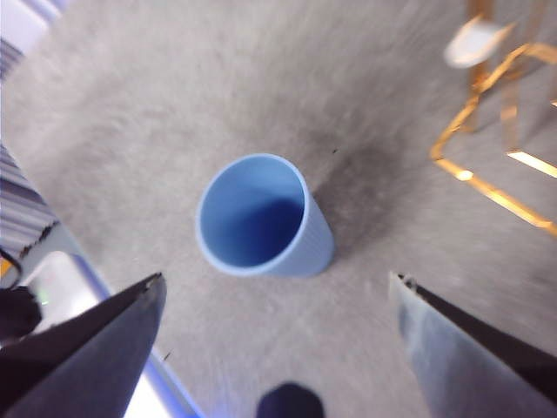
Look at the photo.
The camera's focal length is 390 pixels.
> Camera distance of pixel (x=28, y=309), in cm? Just the number.
42.6
> Quick one: pixel (x=489, y=342) nearer the lens than pixel (x=223, y=129)? Return a boolean.
true
> Distance from pixel (x=28, y=309) to pixel (x=40, y=337), in cm? Just the number.
43.1
> In this image, is pixel (x=143, y=196) over 30 cm away from the camera? Return a boolean.
true
> Tell me: pixel (x=40, y=337) or pixel (x=410, y=173), which is nearer the camera?
pixel (x=40, y=337)
> Calculate the distance from pixel (x=143, y=196) to pixel (x=223, y=129). Measure in cm. Just the number.
11.7
> What's the camera depth reading for pixel (x=198, y=401), in cm? Just the number.
33.9
